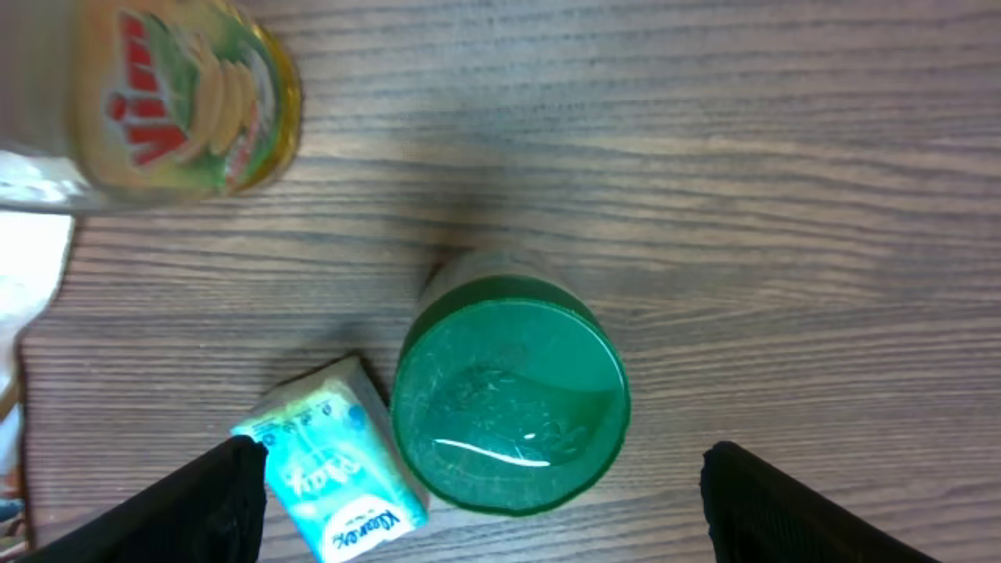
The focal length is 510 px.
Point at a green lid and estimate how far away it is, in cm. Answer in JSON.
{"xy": [512, 390], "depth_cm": 12.8}
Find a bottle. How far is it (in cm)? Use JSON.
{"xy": [150, 96], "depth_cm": 10.5}
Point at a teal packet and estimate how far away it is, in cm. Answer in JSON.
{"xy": [352, 498], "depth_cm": 20.2}
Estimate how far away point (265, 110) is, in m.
0.162
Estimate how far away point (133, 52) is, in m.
0.098
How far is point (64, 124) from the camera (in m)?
0.090
